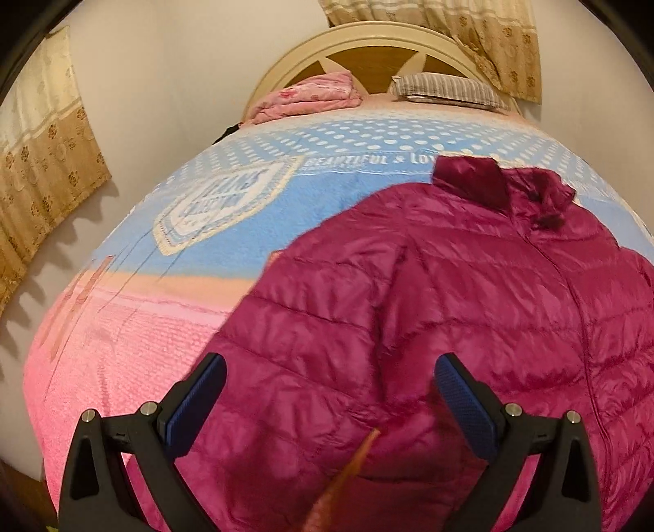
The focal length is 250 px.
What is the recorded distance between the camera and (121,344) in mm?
229

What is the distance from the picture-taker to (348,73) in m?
1.100

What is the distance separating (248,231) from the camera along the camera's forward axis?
335 millimetres

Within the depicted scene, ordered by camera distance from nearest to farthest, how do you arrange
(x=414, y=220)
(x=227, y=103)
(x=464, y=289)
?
1. (x=464, y=289)
2. (x=414, y=220)
3. (x=227, y=103)

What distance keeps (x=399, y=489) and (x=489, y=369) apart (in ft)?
0.281

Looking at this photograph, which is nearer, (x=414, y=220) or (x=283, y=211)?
(x=414, y=220)

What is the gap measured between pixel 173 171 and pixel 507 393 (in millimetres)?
2023

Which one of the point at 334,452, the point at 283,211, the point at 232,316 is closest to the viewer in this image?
the point at 334,452

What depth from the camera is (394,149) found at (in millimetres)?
470

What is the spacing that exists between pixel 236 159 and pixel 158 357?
595mm

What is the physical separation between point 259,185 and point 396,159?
10.39 inches

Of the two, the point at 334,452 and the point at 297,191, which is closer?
the point at 334,452

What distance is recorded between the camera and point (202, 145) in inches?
66.13

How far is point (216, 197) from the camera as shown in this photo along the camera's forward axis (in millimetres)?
451

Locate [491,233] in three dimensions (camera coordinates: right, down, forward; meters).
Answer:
(0.174, -0.051, 0.227)

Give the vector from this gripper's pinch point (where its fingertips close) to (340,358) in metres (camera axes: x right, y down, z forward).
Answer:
(0.008, 0.016, 0.030)

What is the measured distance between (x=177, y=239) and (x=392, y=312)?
37.4cm

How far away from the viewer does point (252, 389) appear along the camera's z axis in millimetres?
162

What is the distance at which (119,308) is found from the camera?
275 millimetres

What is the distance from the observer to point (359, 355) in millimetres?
158

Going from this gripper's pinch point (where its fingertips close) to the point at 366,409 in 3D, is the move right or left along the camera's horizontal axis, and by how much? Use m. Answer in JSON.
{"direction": "right", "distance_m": 0.024}

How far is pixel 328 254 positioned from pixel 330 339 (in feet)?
0.249

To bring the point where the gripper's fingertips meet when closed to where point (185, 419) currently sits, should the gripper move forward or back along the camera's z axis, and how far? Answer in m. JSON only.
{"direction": "back", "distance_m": 0.065}

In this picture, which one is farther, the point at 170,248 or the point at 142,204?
the point at 142,204

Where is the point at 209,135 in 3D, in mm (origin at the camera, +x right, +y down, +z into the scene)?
(-954, -1170, 1612)

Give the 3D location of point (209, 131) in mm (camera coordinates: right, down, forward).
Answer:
(-949, -1189, 1590)

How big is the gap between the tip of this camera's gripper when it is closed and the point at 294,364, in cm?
5.0
